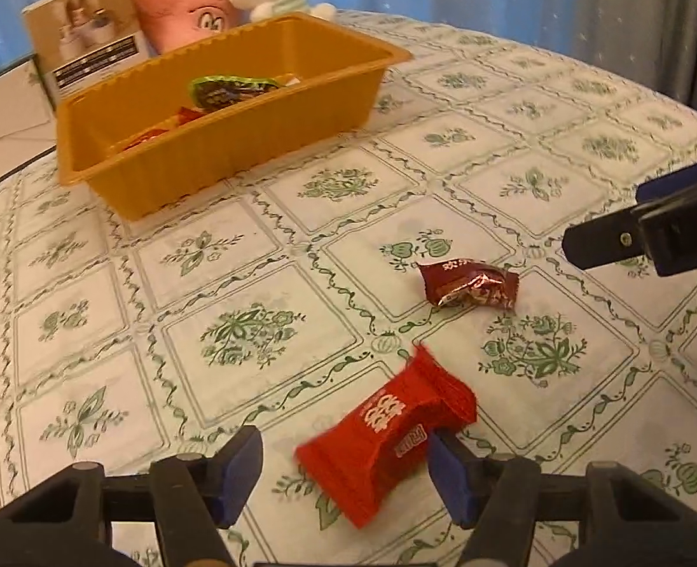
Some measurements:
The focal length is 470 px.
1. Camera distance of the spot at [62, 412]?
around 21.1 cm
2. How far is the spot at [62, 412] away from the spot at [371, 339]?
around 16.6 cm
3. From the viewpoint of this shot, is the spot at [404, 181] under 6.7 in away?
no
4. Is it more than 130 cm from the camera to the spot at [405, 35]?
no
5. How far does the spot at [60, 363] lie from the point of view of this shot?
around 23.6 cm
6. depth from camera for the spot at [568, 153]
around 32.2 cm
